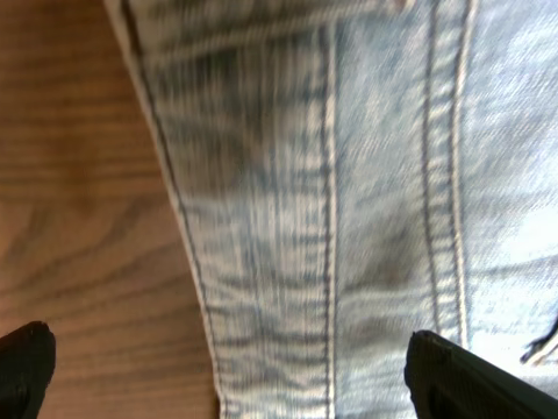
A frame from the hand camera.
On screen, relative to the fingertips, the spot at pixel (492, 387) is lower.
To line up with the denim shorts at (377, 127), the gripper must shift right.
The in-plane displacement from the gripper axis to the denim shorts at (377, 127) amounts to 3.9 centimeters to the right and 4.8 centimeters up.
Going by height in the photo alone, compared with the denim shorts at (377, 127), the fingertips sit lower.
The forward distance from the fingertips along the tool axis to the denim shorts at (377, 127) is 2.7 centimeters.
